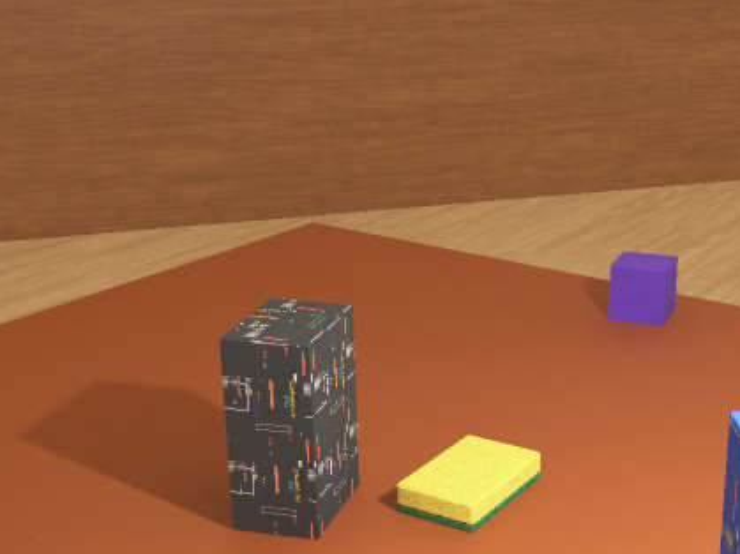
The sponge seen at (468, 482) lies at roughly 981 mm from the camera.
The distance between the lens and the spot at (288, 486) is 948 mm.
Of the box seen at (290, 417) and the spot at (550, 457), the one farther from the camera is the spot at (550, 457).
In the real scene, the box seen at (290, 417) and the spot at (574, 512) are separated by 232 mm, point to point.
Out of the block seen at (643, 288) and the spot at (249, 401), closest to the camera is the spot at (249, 401).
